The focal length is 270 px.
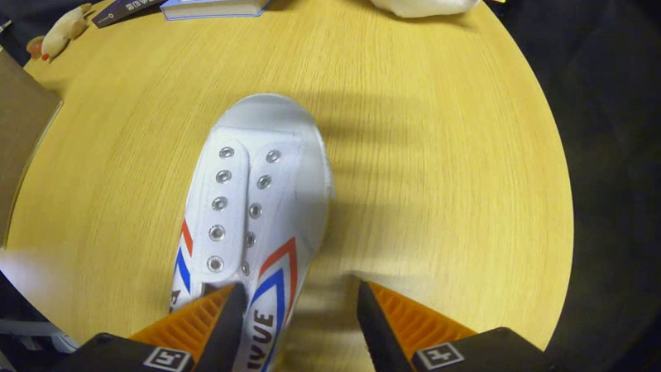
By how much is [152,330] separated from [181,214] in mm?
121

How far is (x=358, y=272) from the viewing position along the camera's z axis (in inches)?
6.80

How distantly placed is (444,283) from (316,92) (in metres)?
0.205

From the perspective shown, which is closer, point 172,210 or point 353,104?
point 172,210

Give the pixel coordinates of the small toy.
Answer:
(59, 32)

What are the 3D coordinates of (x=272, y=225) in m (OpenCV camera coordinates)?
(-0.032, 0.025, 0.147)

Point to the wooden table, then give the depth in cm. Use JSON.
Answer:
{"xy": [430, 161], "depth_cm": 20.4}

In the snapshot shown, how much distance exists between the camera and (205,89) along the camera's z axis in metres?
0.231

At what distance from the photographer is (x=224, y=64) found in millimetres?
244

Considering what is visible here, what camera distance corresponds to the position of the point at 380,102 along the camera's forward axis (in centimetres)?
22.4

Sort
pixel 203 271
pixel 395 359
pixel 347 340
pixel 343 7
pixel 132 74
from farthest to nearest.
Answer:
pixel 343 7 > pixel 132 74 > pixel 347 340 > pixel 203 271 > pixel 395 359

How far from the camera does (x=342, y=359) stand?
5.83 inches

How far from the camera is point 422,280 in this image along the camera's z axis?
170mm

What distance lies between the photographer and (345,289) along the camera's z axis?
0.552 ft

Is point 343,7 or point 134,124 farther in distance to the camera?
point 343,7

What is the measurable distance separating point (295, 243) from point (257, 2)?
1.067 ft

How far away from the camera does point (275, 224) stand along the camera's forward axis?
5.79 inches

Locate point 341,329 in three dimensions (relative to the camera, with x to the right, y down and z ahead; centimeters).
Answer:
(0.9, 10.9, 15.8)

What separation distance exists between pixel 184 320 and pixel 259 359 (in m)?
0.054

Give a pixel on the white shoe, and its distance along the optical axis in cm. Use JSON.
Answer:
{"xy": [252, 203], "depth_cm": 15.1}
